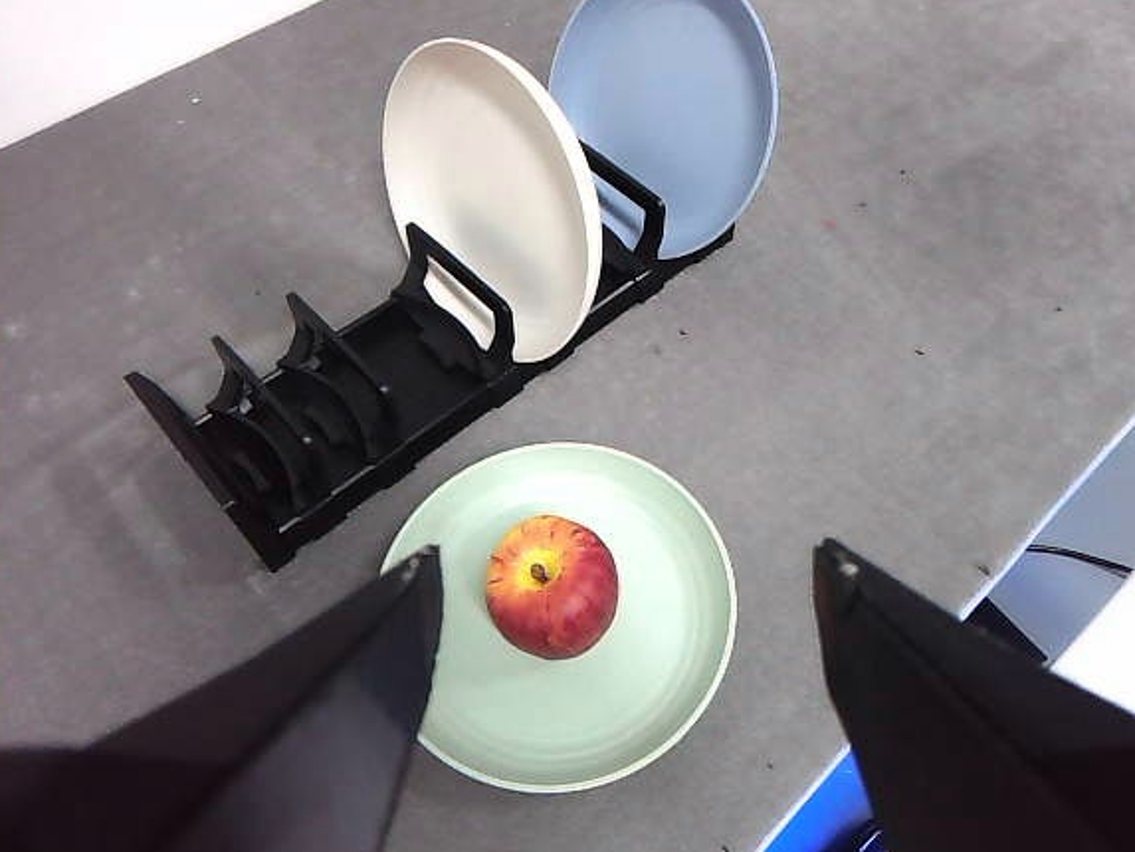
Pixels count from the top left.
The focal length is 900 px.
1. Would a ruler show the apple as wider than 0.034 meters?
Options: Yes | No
Yes
